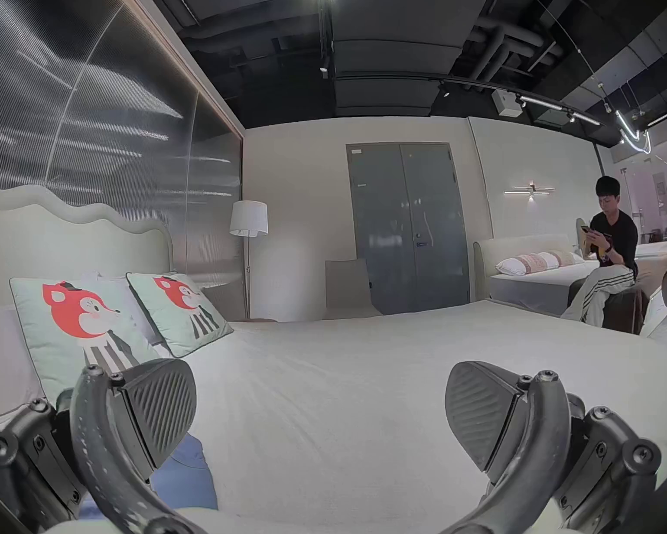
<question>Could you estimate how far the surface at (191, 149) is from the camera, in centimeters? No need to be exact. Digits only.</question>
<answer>174</answer>
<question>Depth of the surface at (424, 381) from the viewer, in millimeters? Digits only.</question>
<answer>542</answer>
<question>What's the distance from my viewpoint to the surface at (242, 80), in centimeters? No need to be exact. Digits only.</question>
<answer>293</answer>
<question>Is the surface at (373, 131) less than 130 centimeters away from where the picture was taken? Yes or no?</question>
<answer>No</answer>
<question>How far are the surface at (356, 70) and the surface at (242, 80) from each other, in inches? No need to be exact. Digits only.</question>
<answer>82</answer>
